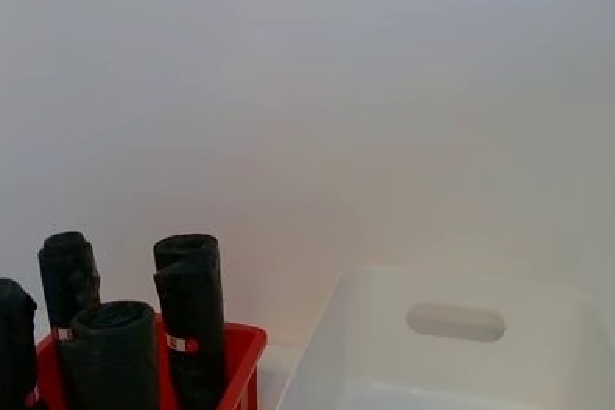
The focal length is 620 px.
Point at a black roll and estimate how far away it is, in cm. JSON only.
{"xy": [187, 259], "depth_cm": 42.6}
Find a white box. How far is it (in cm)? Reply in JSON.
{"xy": [506, 364], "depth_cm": 50.1}
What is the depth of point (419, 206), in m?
0.530
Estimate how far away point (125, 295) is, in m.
0.657
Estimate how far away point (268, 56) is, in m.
0.520
